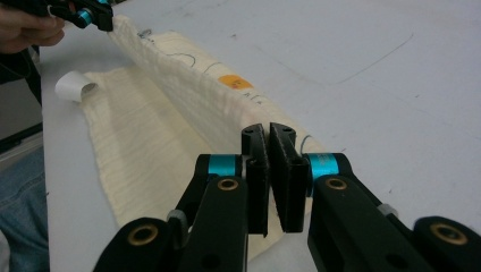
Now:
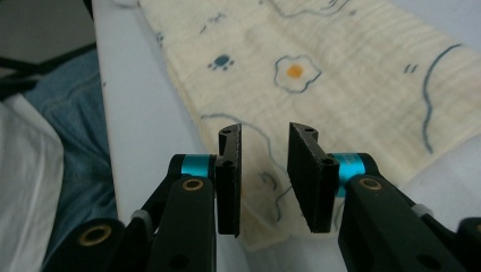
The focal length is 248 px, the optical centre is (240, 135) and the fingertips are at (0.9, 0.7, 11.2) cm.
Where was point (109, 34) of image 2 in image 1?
[55, 145]
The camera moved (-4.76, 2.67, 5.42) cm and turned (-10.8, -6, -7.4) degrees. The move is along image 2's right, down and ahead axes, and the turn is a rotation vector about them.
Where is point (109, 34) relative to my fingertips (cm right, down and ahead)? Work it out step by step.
Same point in image 1: (55, 145)
Lens distortion: small
Without the rotation = (55, 145) rotated by (10.8, 6, 7.4) degrees = (93, 78)
Parallax in y = 78 - 34 = 44 px
Pixels from centre = 78 - 135 = -57 px
Depth = (focal length * move down - pixels from centre * move ahead) / parallax = (248 * 2.67 - (-57) * 5.42) / 44 = (662.16 - (-308.94)) / 44 = 971.1 / 44 = 22.1 cm
Right of the camera ≈ -11.8 cm
Down from the camera ≈ -9.1 cm
From the fingertips = (right, down, depth) - fingertips = (-11.8, -9.1, 22.1) - (0.9, 0.7, 11.2) = (-12.7, -9.8, 10.9) cm
Would the fingertips close on that exact spot? no
